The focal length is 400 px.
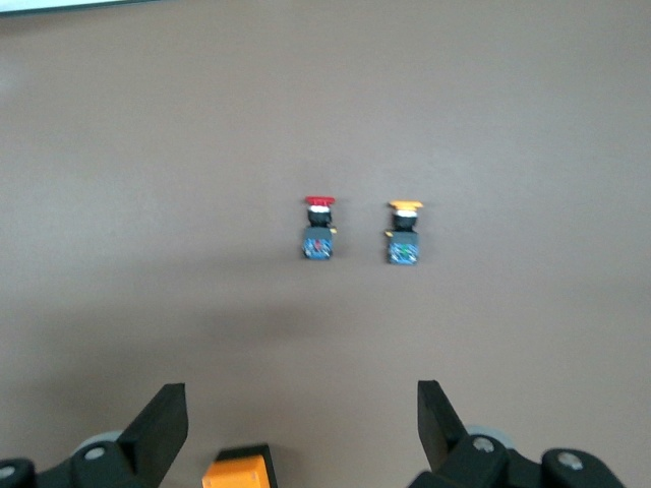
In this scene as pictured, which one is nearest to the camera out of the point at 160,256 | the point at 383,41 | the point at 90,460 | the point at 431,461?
the point at 90,460

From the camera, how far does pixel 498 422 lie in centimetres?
50.8

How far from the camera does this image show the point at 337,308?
0.512m

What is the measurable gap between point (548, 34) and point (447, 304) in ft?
1.143

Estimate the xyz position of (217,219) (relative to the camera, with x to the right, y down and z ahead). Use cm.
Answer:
(-14.5, -3.5, 51.4)

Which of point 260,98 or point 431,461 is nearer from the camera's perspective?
point 431,461

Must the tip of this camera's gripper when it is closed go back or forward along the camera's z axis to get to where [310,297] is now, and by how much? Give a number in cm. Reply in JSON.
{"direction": "forward", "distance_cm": 35.0}

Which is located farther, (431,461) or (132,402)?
(132,402)

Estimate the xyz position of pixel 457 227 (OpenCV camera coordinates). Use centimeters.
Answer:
(16.2, -2.3, 49.3)

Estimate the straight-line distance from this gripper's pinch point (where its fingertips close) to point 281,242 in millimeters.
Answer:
356

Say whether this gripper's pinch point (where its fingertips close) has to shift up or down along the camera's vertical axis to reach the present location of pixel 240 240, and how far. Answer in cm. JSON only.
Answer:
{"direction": "up", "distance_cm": 6.7}

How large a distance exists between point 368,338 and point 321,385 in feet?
0.297

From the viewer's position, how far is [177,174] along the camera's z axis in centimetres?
51.3

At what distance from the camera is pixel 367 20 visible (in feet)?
1.571

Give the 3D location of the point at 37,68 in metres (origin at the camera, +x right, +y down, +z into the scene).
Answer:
(-0.383, -0.234, 0.514)

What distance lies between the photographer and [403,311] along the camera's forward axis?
0.506 metres

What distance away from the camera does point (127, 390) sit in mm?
542

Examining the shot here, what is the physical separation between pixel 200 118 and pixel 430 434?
0.480 m

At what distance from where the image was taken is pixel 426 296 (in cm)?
50.3

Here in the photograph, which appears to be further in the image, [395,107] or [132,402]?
[132,402]

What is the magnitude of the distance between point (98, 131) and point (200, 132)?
14.0 centimetres

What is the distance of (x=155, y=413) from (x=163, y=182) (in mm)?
444

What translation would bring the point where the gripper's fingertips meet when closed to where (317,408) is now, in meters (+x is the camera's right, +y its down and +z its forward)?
(-0.003, 0.158, 0.361)

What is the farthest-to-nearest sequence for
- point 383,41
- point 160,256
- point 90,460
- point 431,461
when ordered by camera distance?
point 160,256 > point 383,41 > point 431,461 > point 90,460

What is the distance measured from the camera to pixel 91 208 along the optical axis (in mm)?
525

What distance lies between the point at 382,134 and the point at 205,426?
0.456 m

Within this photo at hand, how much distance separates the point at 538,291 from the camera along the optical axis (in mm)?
491
